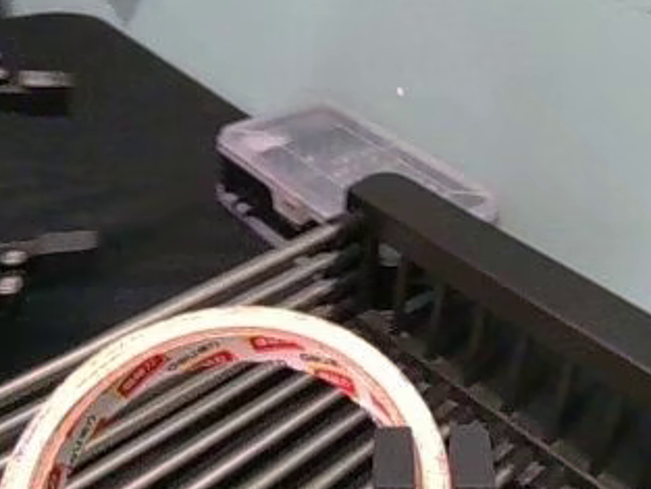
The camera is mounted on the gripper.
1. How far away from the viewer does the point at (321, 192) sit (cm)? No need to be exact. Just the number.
45
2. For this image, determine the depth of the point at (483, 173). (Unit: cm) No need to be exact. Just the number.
48
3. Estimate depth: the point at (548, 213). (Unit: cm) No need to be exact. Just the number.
45
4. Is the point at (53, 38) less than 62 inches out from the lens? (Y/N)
Y
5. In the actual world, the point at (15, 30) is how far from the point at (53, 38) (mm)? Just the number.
43
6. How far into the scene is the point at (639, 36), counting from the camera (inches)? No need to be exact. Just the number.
14
